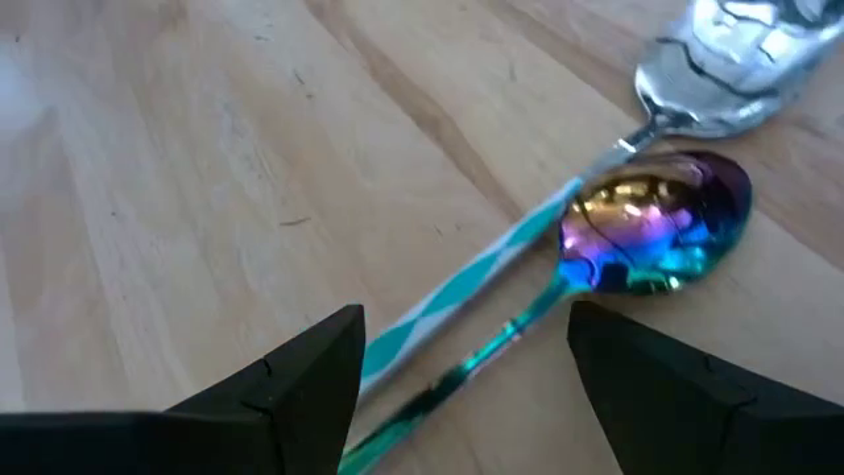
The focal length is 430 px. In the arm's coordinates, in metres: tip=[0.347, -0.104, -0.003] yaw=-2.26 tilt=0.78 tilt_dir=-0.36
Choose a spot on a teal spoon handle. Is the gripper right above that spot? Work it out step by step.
Teal spoon handle: at (364, 454)
Going straight down, the gripper lands at: (470, 320)
Gap right in the picture: about -0.030 m
Gap up in the picture: about -0.033 m
Picture right, in the arm's axes = (cos(yaw), sin(yaw)) = (cos(-2.26), sin(-2.26)) = (-0.636, -0.772)
Picture up, in the arm's axes = (-sin(yaw), cos(yaw)) = (0.772, -0.636)
Move = gap right * picture right + gap up * picture up = -0.030 * (-0.636, -0.772) + (-0.033) * (0.772, -0.636) = (-0.006, 0.044) m
Target = tip + move = (0.347, -0.104) + (-0.006, 0.044) = (0.341, -0.060) m
Length of the move = sqrt((-0.006)^2 + 0.044^2) = 0.044 m
Lined up (within 0.02 m)? 0.044 >= 0.02, so no
